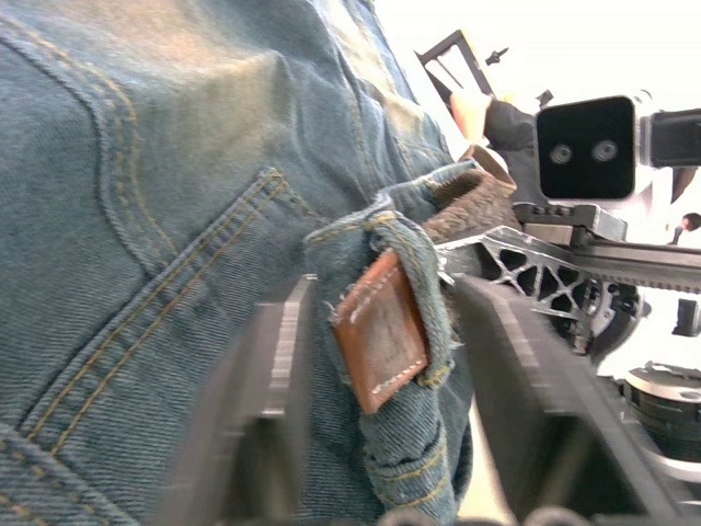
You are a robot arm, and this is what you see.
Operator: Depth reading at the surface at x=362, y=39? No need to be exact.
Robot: I'd estimate 0.35 metres.
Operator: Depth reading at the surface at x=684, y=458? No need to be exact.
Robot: I'd estimate 0.25 metres.
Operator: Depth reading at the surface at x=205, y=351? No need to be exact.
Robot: I'd estimate 0.13 metres.
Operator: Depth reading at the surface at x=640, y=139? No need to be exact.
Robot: I'd estimate 0.16 metres.
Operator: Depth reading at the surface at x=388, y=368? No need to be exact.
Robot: I'd estimate 0.11 metres.
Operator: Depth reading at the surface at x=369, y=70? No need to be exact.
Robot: I'd estimate 0.33 metres.
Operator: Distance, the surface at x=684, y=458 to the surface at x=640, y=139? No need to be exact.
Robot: Best guess: 0.20 metres.
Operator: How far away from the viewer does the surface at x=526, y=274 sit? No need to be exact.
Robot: Depth: 0.14 metres.
